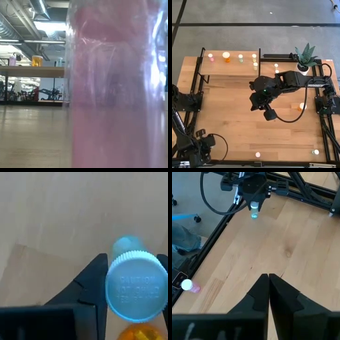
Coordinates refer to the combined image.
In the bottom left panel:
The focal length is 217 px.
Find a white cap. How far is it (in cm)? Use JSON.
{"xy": [139, 287], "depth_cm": 8.1}
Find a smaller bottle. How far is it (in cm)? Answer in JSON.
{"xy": [127, 244], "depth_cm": 14.1}
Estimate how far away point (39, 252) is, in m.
0.148
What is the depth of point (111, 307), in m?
0.082
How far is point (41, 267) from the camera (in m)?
0.149
